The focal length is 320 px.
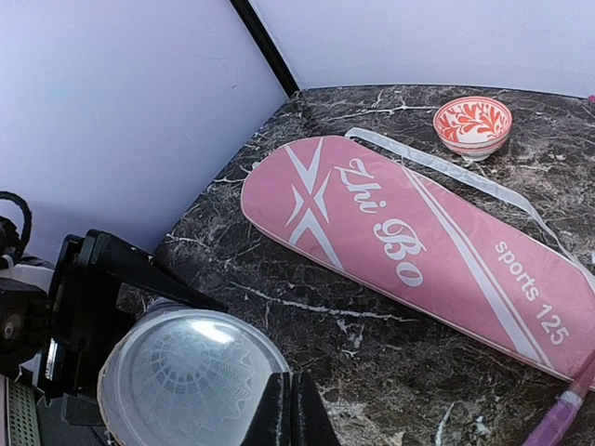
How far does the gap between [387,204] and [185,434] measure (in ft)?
1.24

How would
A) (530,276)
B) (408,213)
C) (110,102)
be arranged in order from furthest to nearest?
(110,102) → (408,213) → (530,276)

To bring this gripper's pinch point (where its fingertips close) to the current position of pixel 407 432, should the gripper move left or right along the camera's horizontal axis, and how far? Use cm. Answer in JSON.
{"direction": "right", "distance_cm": 11.0}

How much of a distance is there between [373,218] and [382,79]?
42.3 centimetres

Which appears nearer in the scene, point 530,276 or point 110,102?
point 530,276

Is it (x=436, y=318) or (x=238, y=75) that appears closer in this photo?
(x=436, y=318)

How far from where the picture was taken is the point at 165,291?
0.546 ft

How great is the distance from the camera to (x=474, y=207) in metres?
0.33

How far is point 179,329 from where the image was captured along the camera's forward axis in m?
0.11

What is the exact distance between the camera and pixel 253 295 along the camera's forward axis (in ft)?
1.43

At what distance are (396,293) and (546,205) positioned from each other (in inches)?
8.71

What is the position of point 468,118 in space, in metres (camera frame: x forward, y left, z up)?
(0.413, -0.271, 0.160)

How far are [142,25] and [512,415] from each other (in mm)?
864

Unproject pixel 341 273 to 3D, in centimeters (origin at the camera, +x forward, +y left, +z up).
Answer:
(38.4, -6.5, -6.1)

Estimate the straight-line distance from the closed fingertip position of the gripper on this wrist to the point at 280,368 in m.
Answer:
0.007

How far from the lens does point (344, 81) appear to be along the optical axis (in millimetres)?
742

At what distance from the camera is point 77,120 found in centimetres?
51.0

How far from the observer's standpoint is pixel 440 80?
0.57 m

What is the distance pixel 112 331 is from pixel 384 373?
9.94 inches

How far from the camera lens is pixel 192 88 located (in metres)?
0.68

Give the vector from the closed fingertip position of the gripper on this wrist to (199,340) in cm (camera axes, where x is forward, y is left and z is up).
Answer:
(1.6, 3.3, 0.9)

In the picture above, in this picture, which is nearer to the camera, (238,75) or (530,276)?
(530,276)

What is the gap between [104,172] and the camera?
1.882 feet

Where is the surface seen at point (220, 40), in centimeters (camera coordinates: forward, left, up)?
(69.0, 16.9, 45.6)

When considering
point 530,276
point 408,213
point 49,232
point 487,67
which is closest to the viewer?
point 530,276

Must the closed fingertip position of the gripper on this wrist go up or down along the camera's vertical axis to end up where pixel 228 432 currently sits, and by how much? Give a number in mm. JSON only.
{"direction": "down", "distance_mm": 26}

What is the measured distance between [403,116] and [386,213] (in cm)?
23.7
